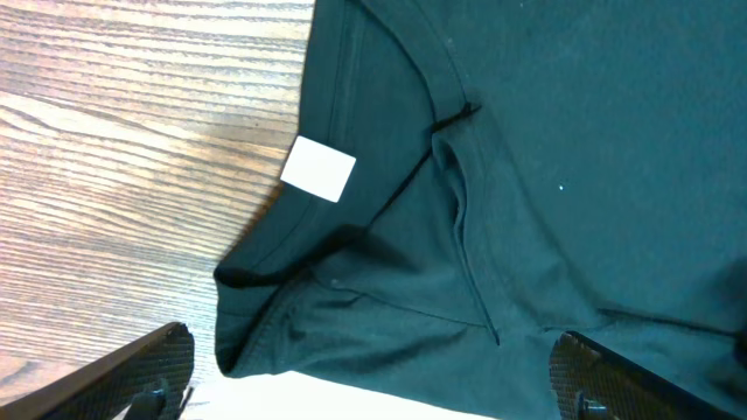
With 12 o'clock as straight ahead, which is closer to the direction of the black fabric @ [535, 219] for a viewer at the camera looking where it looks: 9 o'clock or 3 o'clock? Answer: 3 o'clock
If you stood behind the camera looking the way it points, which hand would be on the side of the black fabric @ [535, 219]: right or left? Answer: right
